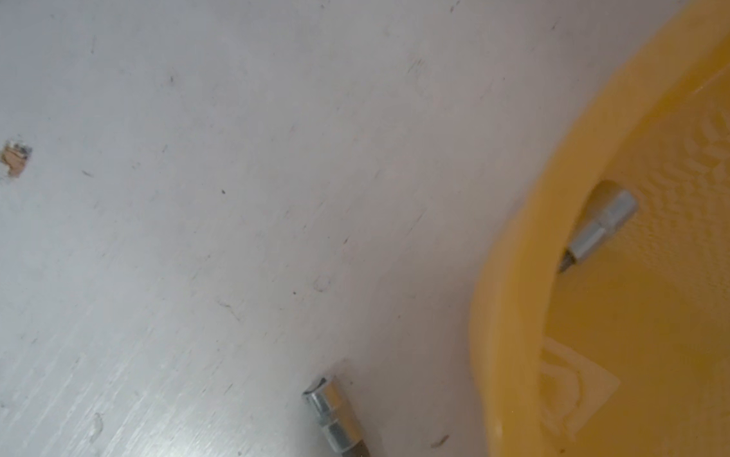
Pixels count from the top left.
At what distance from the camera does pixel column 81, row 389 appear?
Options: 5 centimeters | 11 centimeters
11 centimeters
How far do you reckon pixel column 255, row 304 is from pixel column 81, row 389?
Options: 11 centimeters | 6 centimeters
6 centimeters
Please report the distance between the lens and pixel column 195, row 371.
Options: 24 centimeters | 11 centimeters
11 centimeters
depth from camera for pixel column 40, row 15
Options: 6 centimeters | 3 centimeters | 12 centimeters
12 centimeters
